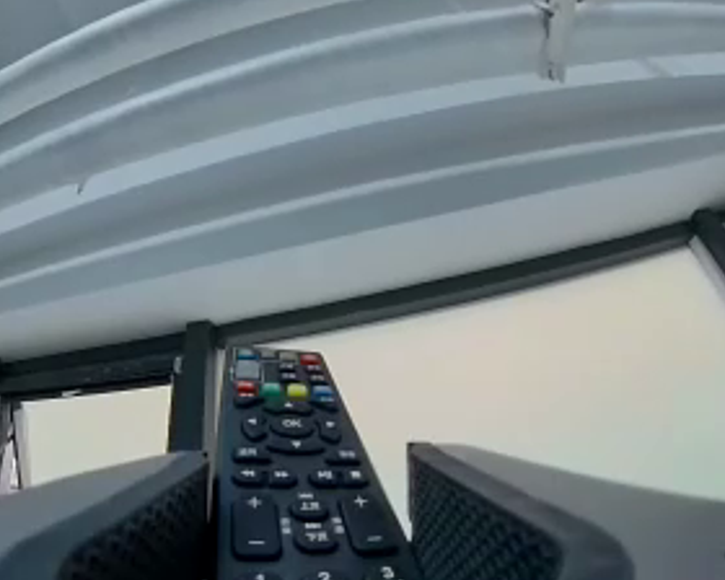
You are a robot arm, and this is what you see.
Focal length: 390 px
### Say the depth of the spot at (192, 431). Answer in inches. No need to be exact.
36 in

### What is the depth value of the spot at (73, 405)? Answer in inches. No need to be exact.
44 in

### Does the spot at (247, 309) lie beyond 80 in of the camera?
no

### How much distance separates the camera from the spot at (223, 213)? Answer in inches. No need to be exact.
39 in

### Distance of the spot at (519, 449) from the lens? Answer in inches. No need to be exact.
36 in

### The spot at (552, 169) is less than 20 in from camera, true?
no

### From this vantage point, how far off is the spot at (231, 182)? Answer in inches. No need to be exact.
39 in

### how far away is the spot at (73, 405) from the spot at (223, 213)
Answer in inches. No need to be exact.
35 in

